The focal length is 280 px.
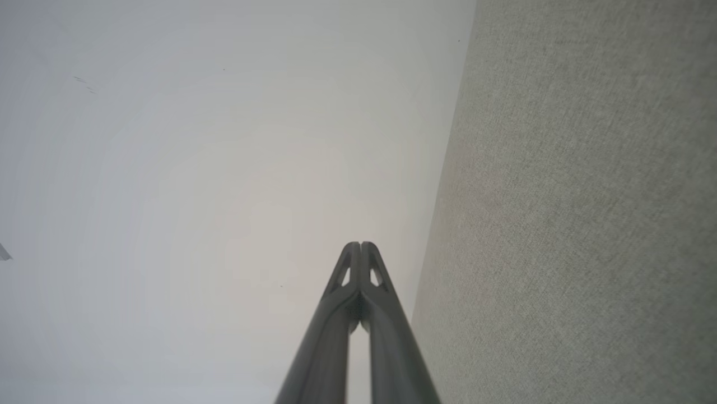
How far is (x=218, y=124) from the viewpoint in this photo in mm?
539

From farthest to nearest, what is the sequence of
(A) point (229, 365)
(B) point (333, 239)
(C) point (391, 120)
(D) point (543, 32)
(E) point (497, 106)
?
(A) point (229, 365) → (B) point (333, 239) → (C) point (391, 120) → (E) point (497, 106) → (D) point (543, 32)

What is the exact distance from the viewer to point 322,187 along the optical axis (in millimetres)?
618

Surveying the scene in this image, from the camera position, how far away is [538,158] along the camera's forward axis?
18.4 cm

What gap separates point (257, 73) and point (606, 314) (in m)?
0.556

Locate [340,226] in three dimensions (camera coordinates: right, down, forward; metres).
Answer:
(-0.040, 0.059, 0.668)

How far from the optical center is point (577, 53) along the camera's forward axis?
15.3cm

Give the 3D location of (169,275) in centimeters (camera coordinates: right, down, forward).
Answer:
(-48.3, 19.0, 71.1)

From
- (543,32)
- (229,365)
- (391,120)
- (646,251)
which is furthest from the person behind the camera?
(229,365)

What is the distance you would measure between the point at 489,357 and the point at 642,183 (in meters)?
0.186

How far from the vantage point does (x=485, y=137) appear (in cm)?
25.7

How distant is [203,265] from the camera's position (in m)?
0.699

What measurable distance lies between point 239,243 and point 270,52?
1.410 feet

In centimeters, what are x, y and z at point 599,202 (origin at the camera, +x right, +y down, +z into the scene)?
(12.4, 0.0, 13.9)

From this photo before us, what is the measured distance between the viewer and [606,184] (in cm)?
13.5

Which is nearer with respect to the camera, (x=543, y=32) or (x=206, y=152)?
(x=543, y=32)

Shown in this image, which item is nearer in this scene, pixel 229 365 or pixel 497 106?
pixel 497 106

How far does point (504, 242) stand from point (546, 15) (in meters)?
0.160

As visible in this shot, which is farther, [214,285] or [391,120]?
[214,285]

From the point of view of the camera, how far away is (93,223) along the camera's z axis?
0.630m

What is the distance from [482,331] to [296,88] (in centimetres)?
48.0

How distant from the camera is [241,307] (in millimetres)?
777

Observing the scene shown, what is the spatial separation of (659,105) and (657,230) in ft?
0.174
